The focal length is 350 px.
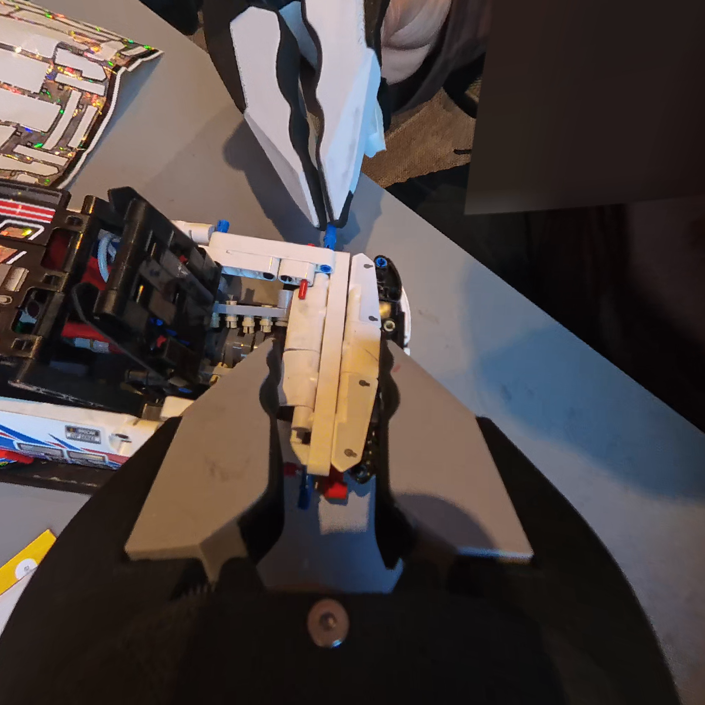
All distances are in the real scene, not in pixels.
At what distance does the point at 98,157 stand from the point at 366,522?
0.270 metres

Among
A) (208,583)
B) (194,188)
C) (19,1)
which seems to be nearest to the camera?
(208,583)

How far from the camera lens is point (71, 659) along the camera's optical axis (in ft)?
0.144

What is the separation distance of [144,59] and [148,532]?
0.315 m

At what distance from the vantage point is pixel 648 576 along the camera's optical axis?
0.564 ft

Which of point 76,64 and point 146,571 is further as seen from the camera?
point 76,64

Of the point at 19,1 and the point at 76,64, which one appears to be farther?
the point at 19,1

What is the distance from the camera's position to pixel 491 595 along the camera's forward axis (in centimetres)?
5.5

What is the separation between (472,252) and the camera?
353 mm

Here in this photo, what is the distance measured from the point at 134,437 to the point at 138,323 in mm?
46

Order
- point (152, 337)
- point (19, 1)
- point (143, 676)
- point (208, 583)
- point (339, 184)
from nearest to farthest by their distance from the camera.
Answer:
point (143, 676)
point (208, 583)
point (152, 337)
point (339, 184)
point (19, 1)

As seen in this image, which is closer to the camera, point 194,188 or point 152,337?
point 152,337

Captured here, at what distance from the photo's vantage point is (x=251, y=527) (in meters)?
0.065

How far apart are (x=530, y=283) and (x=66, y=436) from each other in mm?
372

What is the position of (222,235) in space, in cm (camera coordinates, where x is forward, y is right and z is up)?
(15.6, -5.8, 5.1)

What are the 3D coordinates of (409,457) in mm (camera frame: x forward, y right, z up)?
(81, 13, -25)

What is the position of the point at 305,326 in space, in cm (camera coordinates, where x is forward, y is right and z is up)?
(14.8, -2.0, 1.0)

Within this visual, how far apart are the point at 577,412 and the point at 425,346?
9.1 cm

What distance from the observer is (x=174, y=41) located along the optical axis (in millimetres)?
271

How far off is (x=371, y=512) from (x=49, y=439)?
0.137m

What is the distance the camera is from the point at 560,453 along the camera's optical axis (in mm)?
190

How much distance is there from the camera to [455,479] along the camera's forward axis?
75 mm

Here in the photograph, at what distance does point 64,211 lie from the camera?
0.126 metres
